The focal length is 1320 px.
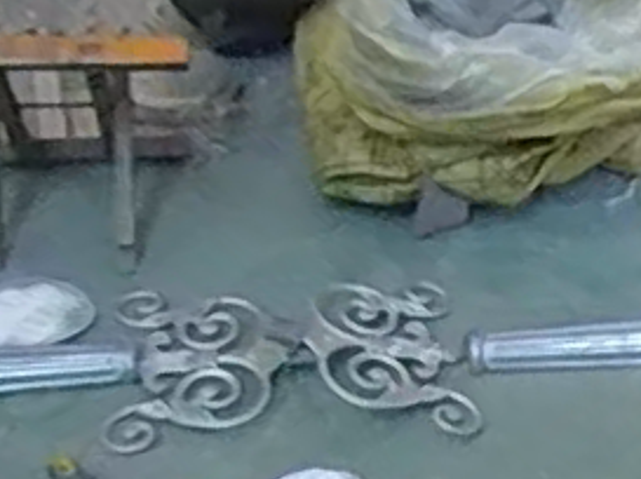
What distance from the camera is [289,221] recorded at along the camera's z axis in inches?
59.09

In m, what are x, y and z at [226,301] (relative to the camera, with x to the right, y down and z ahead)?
(-0.097, 0.065, 1.390)

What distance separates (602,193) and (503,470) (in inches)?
20.65

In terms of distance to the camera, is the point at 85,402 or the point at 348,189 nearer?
the point at 85,402

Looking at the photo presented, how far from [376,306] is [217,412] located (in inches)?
8.29

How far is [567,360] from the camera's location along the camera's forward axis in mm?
1327

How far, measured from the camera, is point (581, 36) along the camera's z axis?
142.7 cm

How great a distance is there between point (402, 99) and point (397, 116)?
0.036 meters

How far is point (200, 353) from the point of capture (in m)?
1.321

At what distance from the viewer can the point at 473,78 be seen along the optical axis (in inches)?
53.04

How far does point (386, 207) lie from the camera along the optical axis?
152.2cm

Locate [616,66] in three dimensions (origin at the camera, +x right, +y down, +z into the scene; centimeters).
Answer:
(31.6, -18.5, 139.0)

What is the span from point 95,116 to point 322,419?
0.547 meters

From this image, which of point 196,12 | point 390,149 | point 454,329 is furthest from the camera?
point 196,12

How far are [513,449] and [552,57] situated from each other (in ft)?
1.411

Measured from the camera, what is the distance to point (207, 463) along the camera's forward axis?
1.195 m

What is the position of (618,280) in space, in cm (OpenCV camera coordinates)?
(33.9, 4.6, 147.3)

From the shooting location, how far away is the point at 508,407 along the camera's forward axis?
125.8cm

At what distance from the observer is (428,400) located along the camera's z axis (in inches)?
49.47

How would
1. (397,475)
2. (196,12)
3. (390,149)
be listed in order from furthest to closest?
(196,12), (390,149), (397,475)

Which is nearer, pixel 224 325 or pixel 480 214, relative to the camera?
pixel 224 325

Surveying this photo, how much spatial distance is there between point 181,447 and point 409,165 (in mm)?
443
